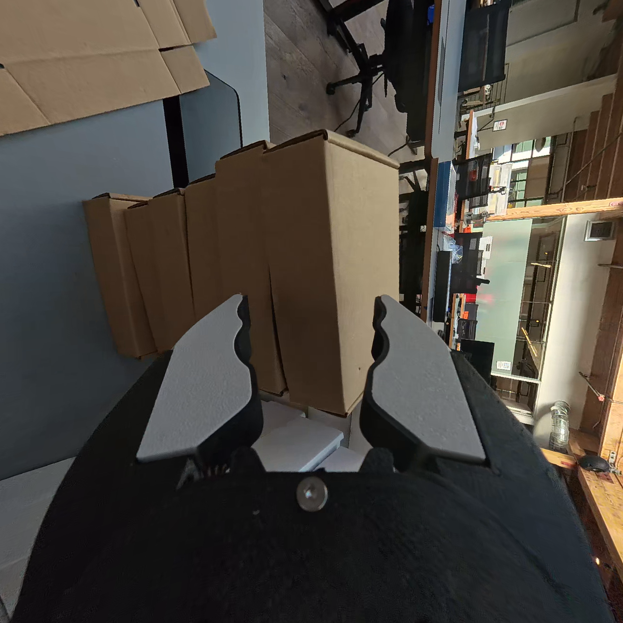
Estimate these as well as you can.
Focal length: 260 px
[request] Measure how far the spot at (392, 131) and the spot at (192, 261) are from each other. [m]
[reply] about 3.64m
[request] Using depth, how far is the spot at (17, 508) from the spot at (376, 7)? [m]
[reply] about 3.67m
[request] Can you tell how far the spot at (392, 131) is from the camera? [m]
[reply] about 3.02m
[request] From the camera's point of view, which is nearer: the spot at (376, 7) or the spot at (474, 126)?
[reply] the spot at (376, 7)
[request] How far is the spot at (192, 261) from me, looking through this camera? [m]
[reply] about 0.19m
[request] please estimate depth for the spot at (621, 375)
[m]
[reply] about 4.41m
